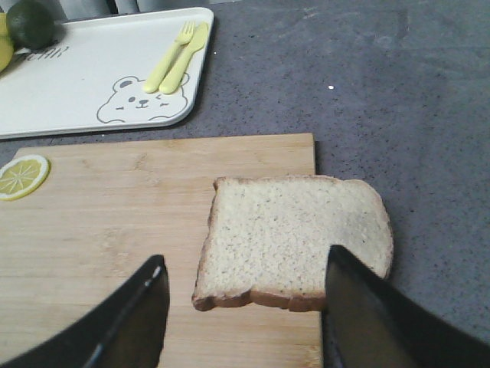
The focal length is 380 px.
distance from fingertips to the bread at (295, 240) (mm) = 167
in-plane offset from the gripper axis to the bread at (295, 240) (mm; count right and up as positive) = [35, -72]
